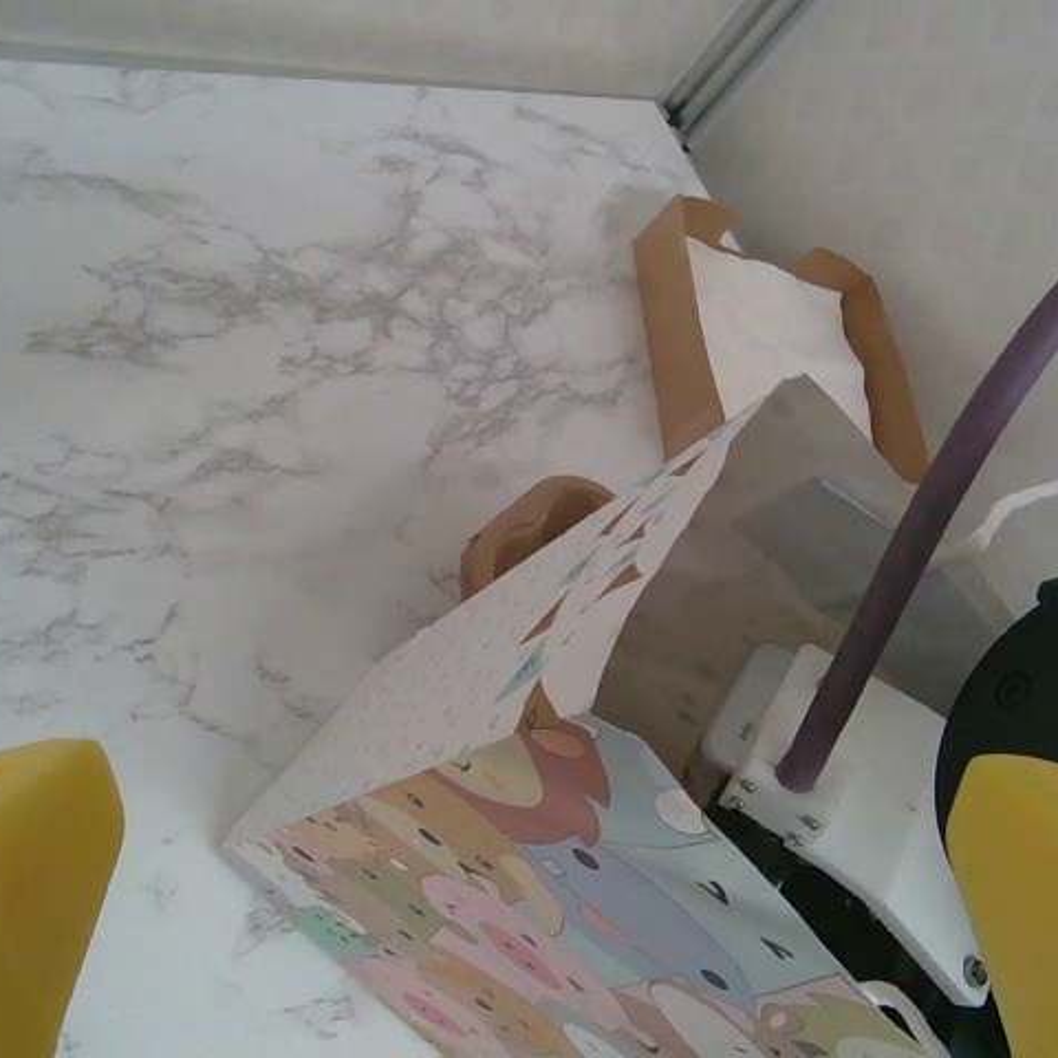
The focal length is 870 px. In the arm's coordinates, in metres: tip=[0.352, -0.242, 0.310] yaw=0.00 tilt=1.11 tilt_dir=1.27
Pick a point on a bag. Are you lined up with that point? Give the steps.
Bag: pixel (554, 838)
Where the gripper would land if lowered straight down: (131, 932)
Gap right in the picture ≈ 0.045 m
Gap up in the picture ≈ 0.009 m
Picture right, in the arm's axes = (cos(yaw), sin(yaw)) = (cos(0.00), sin(0.00)) = (1.000, 0.000)
Picture up, in the arm's axes = (-sin(yaw), cos(yaw)) = (0.000, 1.000)
Move = gap right × picture right + gap up × picture up = 0.045 × (1.000, 0.000) + 0.009 × (0.000, 1.000) = (0.045, 0.009) m
New position = tip + move = (0.352, -0.242) + (0.045, 0.009) = (0.397, -0.233) m
Length of the move = √(0.045² + 0.009²) = 0.046 m
Lined up (within 0.02 m)? 0.046 ≥ 0.02, so no
